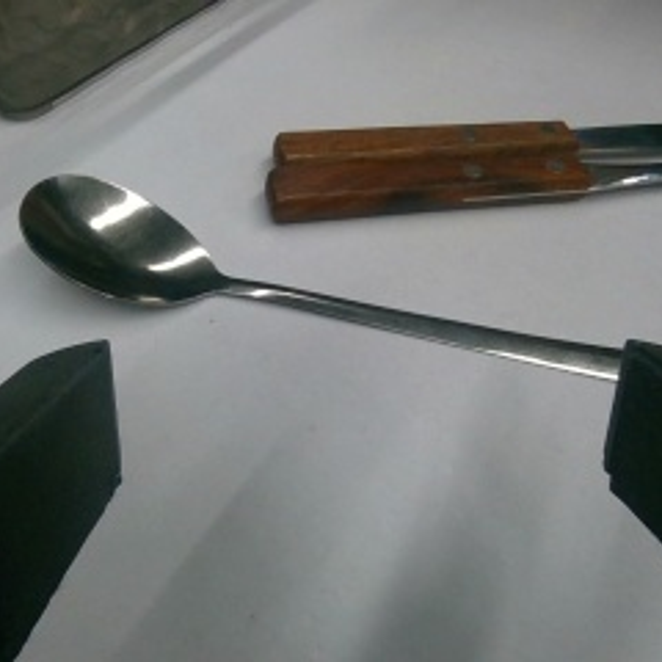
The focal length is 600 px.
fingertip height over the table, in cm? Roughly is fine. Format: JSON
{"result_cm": 3}
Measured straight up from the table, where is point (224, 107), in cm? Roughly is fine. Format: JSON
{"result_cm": 0}
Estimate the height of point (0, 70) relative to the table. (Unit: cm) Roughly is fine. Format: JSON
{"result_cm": 2}
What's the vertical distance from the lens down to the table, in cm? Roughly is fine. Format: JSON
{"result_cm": 13}
